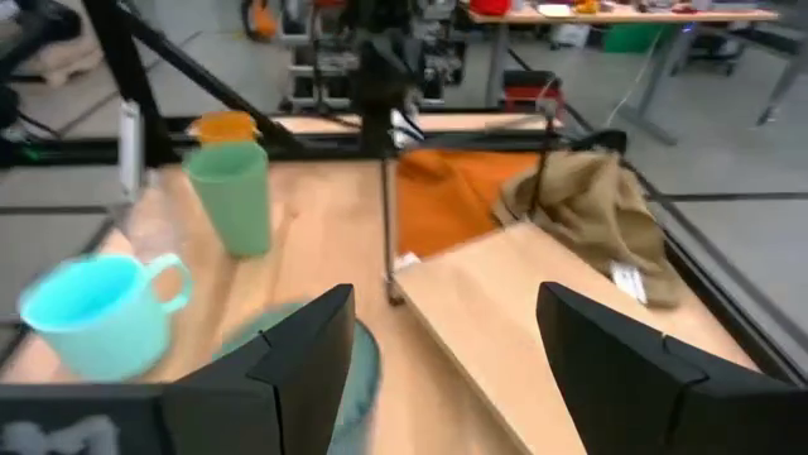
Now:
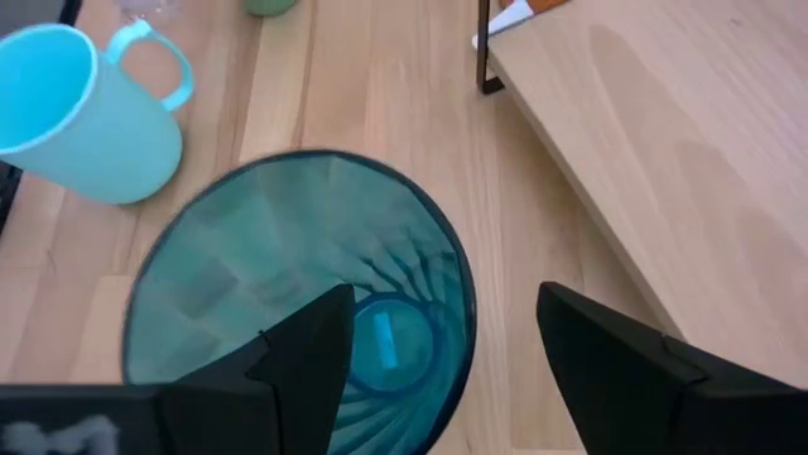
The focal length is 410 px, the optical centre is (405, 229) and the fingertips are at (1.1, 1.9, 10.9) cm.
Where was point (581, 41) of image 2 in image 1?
[447, 276]
